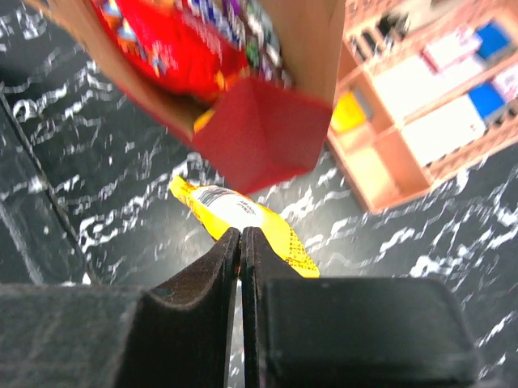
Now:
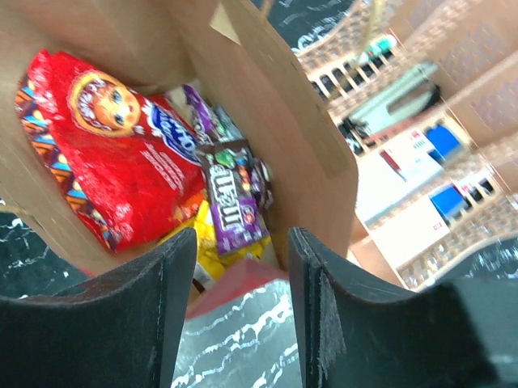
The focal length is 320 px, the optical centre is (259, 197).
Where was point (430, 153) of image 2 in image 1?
[476, 50]
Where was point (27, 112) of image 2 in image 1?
out of view
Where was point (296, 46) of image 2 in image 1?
out of view
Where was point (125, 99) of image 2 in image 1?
out of view
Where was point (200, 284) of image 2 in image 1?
hidden
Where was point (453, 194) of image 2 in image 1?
[498, 96]
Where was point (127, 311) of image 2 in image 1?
on the gripper
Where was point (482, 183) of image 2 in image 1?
out of view
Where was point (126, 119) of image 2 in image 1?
out of view
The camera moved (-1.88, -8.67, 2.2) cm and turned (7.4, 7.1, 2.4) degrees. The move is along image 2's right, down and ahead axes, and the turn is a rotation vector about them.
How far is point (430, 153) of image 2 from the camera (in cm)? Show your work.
Match in image 1: (476, 50)
Lens distortion: small
With the camera's turn undone = (476, 50) rotated by (-7.4, -7.1, -2.4) degrees = (409, 99)
Parallax in y = 99 - 153 = -54 px
Pixels from centre = 99 - 197 = -98 px
Depth = (focal length × move down - pixels from centre × move ahead) / parallax = (320 × (-8.67) - (-98) × 2.2) / (-54) = (-2774.4 - (-215.6)) / (-54) = -2558.8 / (-54) = 47.4 cm
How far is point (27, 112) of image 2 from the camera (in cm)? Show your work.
Match in image 1: out of view, so can't triangulate
Depth ≈ 27.1 cm
